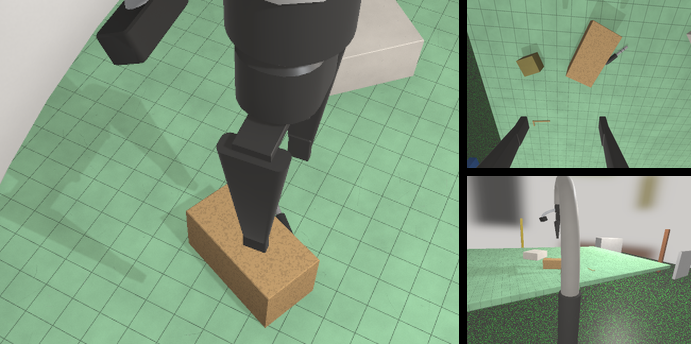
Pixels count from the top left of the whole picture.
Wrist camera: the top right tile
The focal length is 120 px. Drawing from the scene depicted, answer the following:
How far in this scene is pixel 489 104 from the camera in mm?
1167

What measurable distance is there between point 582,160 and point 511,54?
0.451m

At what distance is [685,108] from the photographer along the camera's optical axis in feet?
1.204

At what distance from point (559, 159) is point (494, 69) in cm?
39.2

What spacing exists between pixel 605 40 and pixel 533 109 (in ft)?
0.926

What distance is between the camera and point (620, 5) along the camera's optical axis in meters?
0.250

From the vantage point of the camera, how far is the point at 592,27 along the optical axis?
0.213 metres

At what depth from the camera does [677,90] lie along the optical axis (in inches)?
13.36

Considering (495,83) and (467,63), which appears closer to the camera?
(495,83)

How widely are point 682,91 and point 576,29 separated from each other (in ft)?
1.087

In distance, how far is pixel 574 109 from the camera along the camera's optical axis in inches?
14.48

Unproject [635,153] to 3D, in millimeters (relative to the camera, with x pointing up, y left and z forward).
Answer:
(-261, -213, 460)

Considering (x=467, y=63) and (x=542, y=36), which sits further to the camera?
(x=467, y=63)

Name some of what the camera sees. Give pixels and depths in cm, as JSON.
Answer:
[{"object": "plug", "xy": [615, 55], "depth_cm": 28.5}, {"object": "box", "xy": [592, 53], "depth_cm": 23.3}, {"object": "block", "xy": [530, 64], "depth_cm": 26.6}, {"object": "hex key", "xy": [540, 121], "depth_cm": 38.4}]

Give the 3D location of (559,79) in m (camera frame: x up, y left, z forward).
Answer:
(0.012, 0.050, 0.324)

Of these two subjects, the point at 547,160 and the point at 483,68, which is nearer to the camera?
the point at 483,68

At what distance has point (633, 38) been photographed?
0.278 metres

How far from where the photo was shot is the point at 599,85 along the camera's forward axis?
0.331 meters
